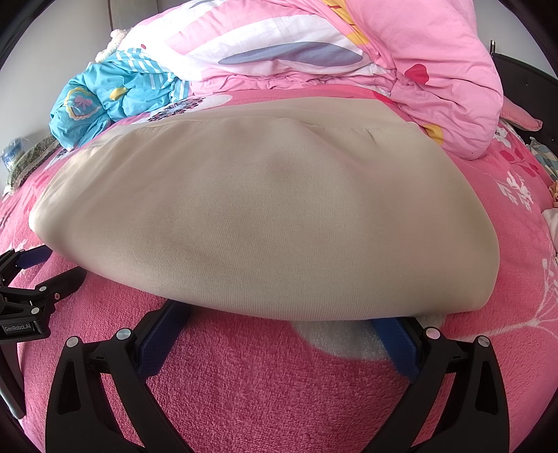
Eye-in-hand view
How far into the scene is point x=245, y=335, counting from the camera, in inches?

Around 4.3 in.

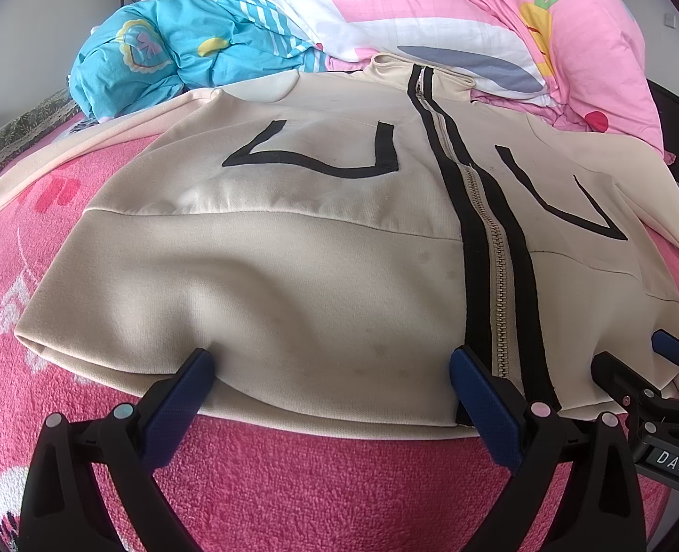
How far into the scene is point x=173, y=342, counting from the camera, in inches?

Around 3.2 in.

